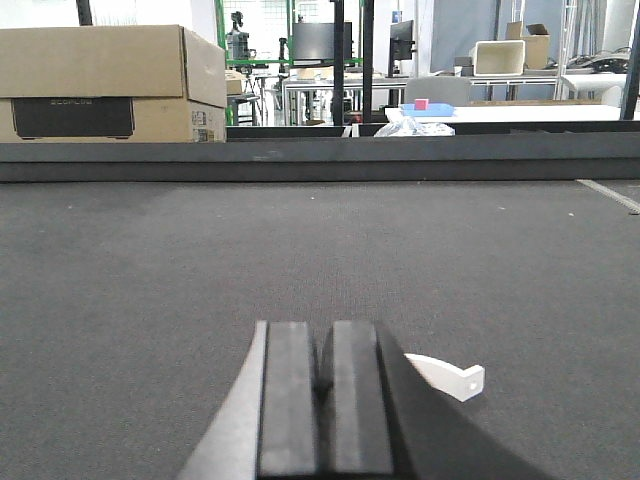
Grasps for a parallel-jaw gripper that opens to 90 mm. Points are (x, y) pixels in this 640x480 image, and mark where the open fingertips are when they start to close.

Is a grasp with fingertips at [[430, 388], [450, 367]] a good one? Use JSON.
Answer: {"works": true}

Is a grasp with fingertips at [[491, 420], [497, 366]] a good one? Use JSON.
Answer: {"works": false, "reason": "slips"}

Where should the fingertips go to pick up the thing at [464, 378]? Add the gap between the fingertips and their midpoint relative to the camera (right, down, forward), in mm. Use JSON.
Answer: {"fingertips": [[427, 402], [462, 362]], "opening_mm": 59, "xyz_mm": [94, 118, 372]}

